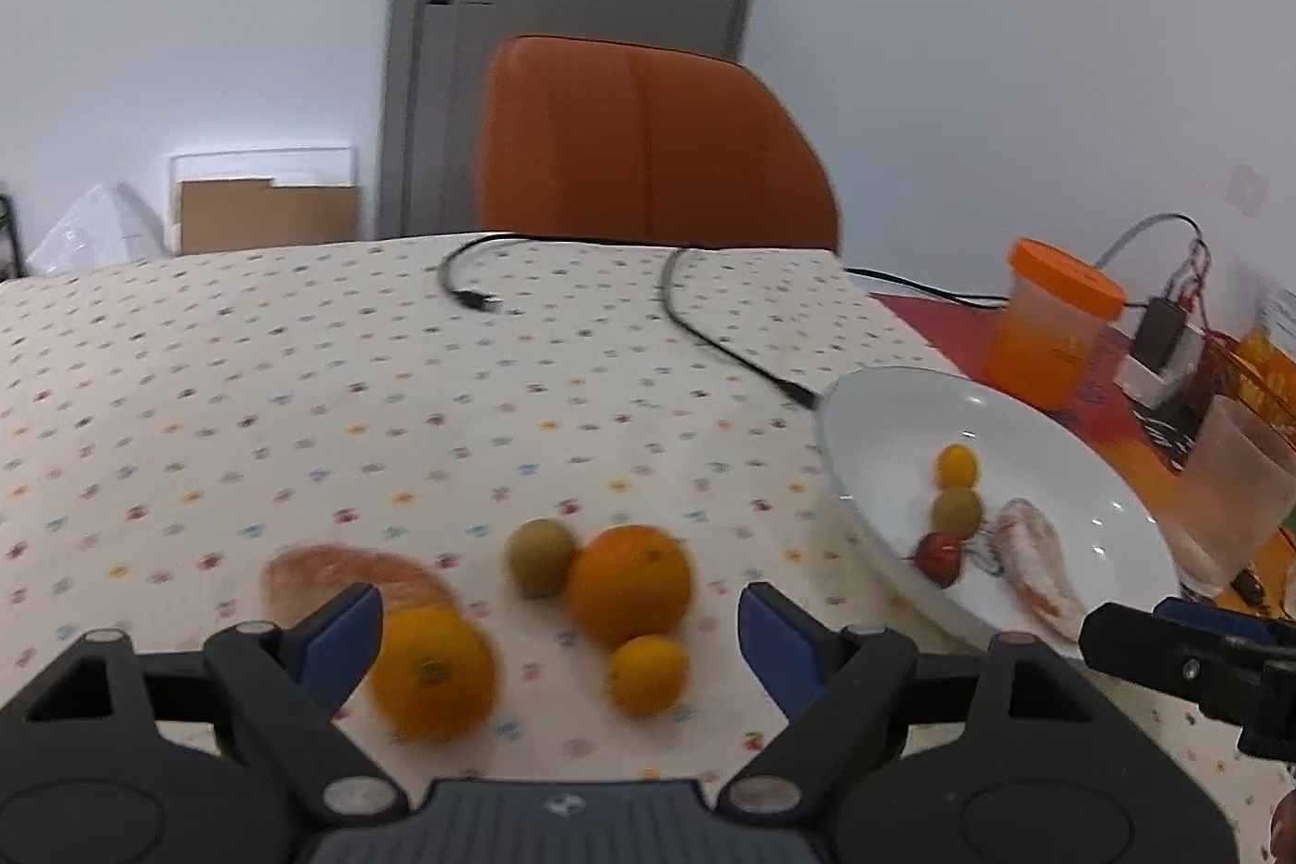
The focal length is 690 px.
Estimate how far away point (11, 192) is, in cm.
127.7
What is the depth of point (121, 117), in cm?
129.3
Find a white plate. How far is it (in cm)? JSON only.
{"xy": [883, 418], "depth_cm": 33.1}
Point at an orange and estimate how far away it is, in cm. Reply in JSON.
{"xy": [629, 582], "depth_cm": 21.4}
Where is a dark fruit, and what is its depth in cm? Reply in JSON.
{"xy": [940, 553], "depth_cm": 24.6}
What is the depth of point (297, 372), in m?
0.34
